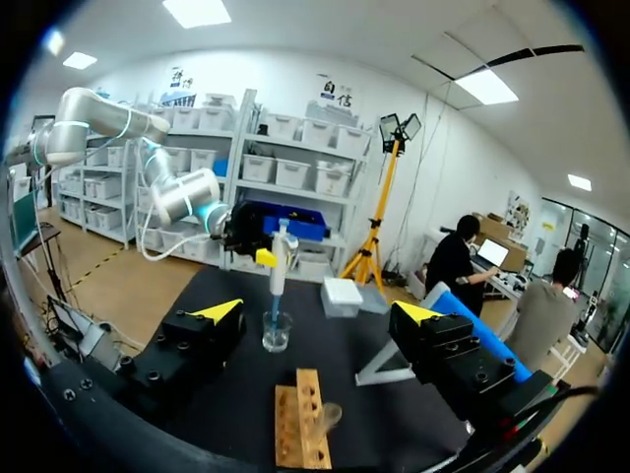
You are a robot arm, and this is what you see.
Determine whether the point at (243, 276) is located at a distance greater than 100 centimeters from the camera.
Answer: No.
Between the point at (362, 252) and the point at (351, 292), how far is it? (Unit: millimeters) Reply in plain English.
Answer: The estimated distance from the point at (362, 252) to the point at (351, 292) is 1255 millimeters.
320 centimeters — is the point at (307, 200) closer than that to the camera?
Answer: Yes.
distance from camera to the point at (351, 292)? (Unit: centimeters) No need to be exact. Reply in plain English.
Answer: In this image, the depth of the point at (351, 292) is roughly 62 centimeters.
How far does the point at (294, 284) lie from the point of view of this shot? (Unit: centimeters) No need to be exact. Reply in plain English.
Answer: From where the picture was taken, the point at (294, 284) is about 72 centimeters away.
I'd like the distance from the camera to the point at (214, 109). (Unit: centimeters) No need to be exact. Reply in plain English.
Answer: The camera sees the point at (214, 109) at a depth of 151 centimeters.
